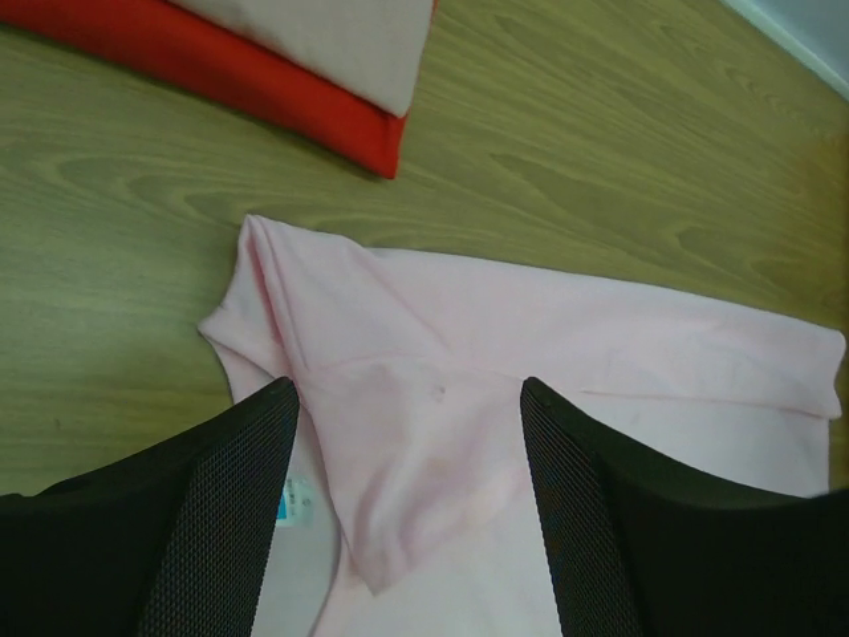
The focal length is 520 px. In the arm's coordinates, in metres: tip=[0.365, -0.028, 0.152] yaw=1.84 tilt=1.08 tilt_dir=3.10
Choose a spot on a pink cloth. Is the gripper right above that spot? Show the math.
Pink cloth: at (407, 351)
Spot straight below the gripper: (288, 390)
Error right in the image ≈ 0.063 m
Error up in the image ≈ 0.022 m
Image right, in the arm's axes = (cos(yaw), sin(yaw)) = (cos(1.84), sin(1.84)) = (-0.266, 0.964)
Image up, in the arm's axes = (-sin(yaw), cos(yaw)) = (-0.964, -0.266)
Move = error right × image right + error up × image up = 0.063 × (-0.266, 0.964) + 0.022 × (-0.964, -0.266) = (-0.038, 0.055) m
New position = tip + move = (0.365, -0.028) + (-0.038, 0.055) = (0.327, 0.027) m
Length of the move = √((-0.038)² + 0.055²) = 0.067 m
Lined up (within 0.02 m)? 0.067 ≥ 0.02, so no
